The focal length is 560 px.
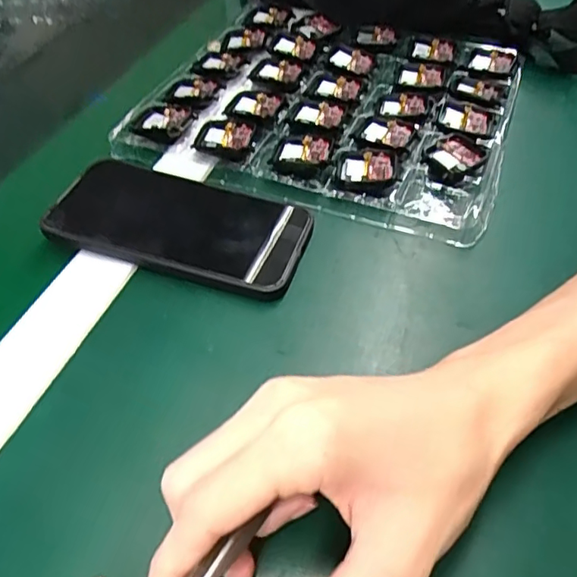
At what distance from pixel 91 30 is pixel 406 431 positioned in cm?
98.7

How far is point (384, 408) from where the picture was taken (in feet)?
0.71

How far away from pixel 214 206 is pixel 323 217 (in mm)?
75

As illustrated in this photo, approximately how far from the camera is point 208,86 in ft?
1.57

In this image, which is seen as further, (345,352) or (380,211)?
(380,211)

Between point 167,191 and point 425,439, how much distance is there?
0.841 feet

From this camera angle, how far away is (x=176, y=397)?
0.970 feet

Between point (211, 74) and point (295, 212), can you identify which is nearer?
point (295, 212)

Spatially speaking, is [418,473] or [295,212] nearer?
[418,473]

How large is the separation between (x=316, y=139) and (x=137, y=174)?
0.431 feet

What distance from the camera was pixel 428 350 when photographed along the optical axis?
1.025 feet

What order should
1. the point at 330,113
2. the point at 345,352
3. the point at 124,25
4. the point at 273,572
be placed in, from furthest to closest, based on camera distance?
the point at 124,25, the point at 330,113, the point at 345,352, the point at 273,572

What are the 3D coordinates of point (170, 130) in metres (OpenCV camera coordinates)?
(-0.090, -0.121, 0.435)

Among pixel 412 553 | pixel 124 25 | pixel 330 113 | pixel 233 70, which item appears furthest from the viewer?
pixel 124 25

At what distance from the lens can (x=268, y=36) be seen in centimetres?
53.3

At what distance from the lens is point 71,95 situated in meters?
1.06

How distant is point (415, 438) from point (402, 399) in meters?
0.02

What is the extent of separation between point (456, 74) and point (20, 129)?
869 mm

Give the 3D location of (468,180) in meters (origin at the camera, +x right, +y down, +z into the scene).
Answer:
(0.130, -0.078, 0.399)

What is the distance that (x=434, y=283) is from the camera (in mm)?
349

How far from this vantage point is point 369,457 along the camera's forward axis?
0.662 feet

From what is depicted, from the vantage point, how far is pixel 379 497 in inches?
7.98

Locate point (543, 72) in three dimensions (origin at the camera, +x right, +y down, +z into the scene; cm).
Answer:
(24.0, -20.4, 51.7)
